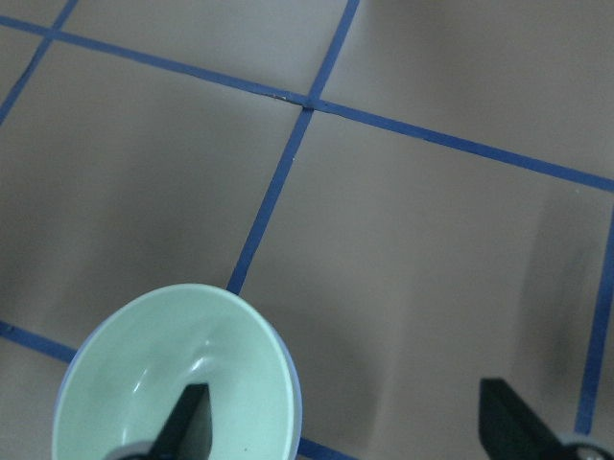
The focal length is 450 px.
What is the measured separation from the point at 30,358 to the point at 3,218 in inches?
4.44

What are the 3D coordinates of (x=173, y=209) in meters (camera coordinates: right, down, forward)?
(-0.103, -0.016, 0.339)

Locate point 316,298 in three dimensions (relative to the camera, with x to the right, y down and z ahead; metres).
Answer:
(0.005, 0.048, 0.314)

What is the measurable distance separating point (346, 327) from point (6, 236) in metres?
0.267

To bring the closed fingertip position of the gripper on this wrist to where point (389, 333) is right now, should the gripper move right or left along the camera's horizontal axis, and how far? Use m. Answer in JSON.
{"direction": "right", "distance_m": 0.043}

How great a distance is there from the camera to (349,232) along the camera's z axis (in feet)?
1.072

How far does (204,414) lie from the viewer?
5.39 inches

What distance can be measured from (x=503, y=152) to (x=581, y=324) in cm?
13.4

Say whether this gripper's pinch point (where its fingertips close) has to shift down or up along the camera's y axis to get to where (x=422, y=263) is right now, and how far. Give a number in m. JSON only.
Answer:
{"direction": "up", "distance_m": 0.034}

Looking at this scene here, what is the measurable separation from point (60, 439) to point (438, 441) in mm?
223

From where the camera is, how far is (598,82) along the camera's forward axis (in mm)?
354

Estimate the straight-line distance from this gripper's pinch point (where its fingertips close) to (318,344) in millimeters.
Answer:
146

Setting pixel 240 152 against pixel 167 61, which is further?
pixel 167 61

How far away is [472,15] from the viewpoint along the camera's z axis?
0.379m

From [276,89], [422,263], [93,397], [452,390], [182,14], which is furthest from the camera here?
[182,14]

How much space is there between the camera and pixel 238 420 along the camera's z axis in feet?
0.924

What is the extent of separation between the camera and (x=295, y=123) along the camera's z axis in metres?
0.356

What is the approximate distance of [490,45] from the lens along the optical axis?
369mm

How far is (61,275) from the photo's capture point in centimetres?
32.8

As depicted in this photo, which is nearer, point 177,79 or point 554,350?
point 554,350

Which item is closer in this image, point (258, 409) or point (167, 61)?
point (258, 409)

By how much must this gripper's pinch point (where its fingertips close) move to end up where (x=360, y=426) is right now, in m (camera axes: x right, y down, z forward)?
(0.021, 0.070, 0.128)

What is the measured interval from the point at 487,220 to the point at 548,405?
0.128 metres

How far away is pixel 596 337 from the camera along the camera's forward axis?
29.7cm

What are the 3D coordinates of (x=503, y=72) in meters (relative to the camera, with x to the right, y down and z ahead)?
(0.157, -0.128, 0.361)

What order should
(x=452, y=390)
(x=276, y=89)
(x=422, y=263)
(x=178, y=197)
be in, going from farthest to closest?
(x=276, y=89) > (x=178, y=197) > (x=422, y=263) > (x=452, y=390)

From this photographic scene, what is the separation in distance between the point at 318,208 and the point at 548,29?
0.249m
